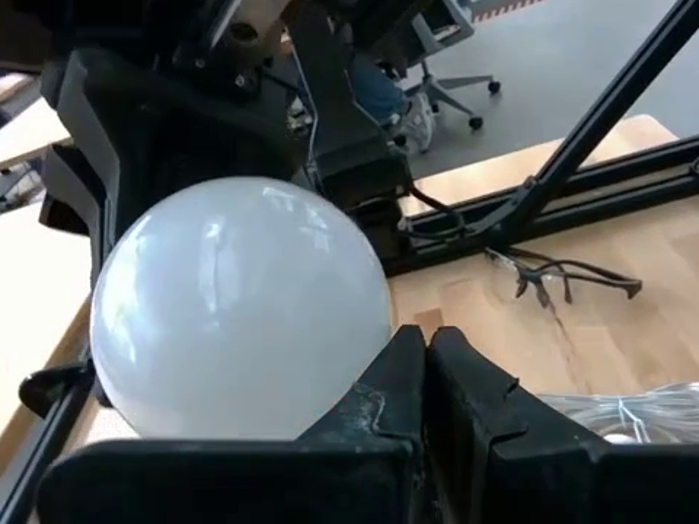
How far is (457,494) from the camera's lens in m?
0.073

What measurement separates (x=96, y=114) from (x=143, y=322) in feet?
0.190

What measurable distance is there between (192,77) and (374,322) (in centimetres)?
7.8

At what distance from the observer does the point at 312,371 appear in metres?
0.087

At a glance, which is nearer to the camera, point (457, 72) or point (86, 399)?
point (86, 399)

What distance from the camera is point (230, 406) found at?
86 millimetres

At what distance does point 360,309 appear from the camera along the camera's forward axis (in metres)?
0.092

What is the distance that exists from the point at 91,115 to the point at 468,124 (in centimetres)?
243.3

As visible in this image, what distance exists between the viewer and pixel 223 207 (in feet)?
0.303

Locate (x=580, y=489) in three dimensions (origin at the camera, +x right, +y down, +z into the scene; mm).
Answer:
(19, 18, 37)

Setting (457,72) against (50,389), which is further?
(457,72)

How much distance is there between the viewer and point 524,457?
0.049 metres

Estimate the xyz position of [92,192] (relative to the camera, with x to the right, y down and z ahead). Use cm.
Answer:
(-7.3, -2.0, 13.9)

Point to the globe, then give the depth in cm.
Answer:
[241, 304], 8.6 cm

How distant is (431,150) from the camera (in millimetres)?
2292

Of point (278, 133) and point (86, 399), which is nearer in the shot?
point (278, 133)

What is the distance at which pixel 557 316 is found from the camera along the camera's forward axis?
0.404 meters

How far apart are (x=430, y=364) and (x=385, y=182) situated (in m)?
0.362
